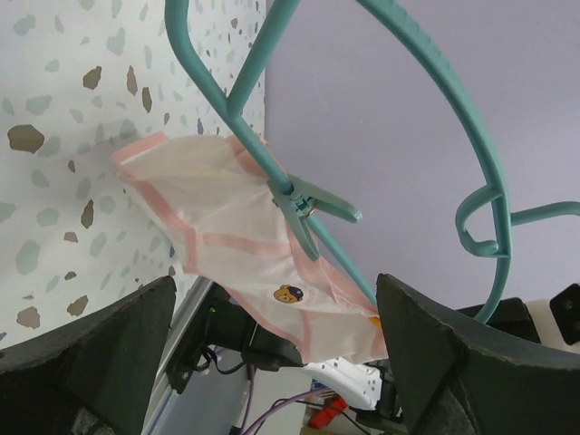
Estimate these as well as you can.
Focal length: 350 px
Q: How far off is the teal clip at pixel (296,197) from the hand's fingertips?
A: About 3.8 cm straight-line.
